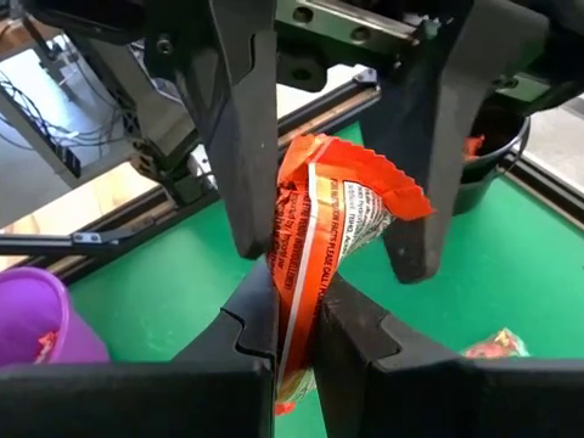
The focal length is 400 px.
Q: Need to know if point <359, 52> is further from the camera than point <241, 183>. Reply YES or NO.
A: YES
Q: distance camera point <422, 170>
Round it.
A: About 10 cm
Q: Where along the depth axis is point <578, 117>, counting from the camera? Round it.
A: About 160 cm
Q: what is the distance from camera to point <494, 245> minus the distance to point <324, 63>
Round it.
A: About 32 cm
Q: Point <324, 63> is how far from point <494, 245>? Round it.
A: About 40 cm
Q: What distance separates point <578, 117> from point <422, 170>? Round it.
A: About 188 cm
